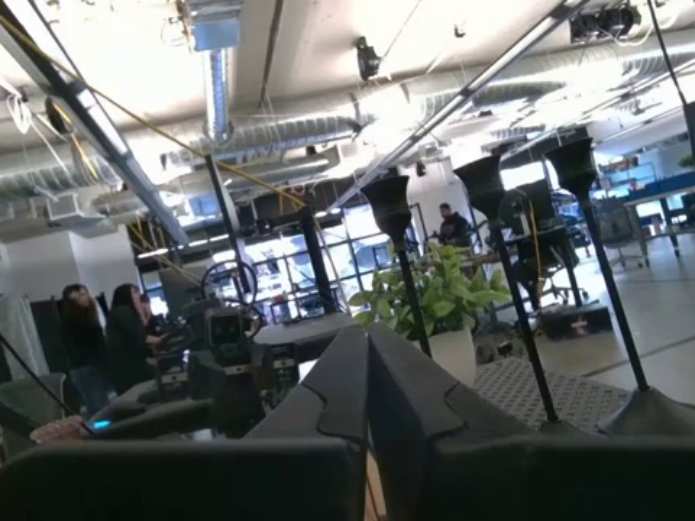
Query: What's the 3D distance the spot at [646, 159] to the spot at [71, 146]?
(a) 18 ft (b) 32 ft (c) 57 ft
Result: a
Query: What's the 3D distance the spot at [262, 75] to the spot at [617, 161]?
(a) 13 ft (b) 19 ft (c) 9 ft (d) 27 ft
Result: a
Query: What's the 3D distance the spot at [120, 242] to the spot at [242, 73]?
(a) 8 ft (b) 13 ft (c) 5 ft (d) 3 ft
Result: a
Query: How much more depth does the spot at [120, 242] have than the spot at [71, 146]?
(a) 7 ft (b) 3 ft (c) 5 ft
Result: b
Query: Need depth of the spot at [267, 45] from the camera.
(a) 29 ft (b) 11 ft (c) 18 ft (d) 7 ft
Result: b
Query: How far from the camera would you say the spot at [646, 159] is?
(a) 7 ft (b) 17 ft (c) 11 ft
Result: b
